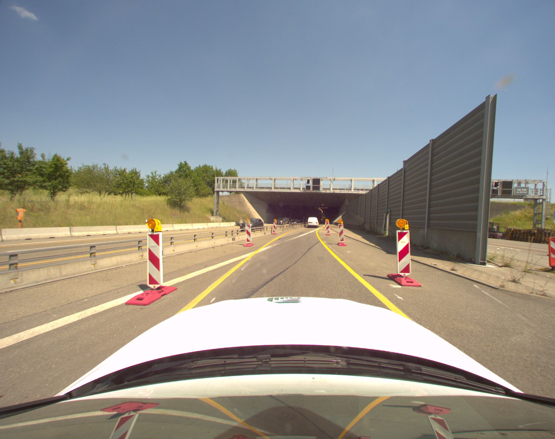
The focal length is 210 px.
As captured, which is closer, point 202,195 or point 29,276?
point 29,276

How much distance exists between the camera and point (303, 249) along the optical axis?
10.4m

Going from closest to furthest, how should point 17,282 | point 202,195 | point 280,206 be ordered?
point 17,282 < point 202,195 < point 280,206

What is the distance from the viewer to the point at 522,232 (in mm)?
30409

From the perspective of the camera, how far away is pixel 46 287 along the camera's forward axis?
15.7 feet

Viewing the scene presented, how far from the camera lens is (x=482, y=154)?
24.0 feet

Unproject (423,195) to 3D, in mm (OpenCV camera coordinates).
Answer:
(8182, -1275, 11937)

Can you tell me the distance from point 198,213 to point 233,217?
38.9 ft

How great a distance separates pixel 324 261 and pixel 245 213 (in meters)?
50.3

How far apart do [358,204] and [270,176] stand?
55.0 ft

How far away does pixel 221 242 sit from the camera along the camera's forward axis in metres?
12.5

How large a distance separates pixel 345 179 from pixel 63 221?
37558 mm

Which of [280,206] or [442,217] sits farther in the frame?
[280,206]

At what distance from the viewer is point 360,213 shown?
3460 cm

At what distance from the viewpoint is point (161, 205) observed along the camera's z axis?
110ft

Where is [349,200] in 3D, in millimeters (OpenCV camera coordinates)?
(18426, -4828, 56470)

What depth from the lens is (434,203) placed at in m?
10.7

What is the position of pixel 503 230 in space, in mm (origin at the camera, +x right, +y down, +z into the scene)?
(40235, 2144, 37670)

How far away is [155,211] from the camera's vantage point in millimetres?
30062

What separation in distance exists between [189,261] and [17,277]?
152 inches

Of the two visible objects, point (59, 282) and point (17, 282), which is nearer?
point (17, 282)

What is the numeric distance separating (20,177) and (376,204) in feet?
114

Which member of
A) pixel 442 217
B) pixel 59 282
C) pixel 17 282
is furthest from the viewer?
pixel 442 217
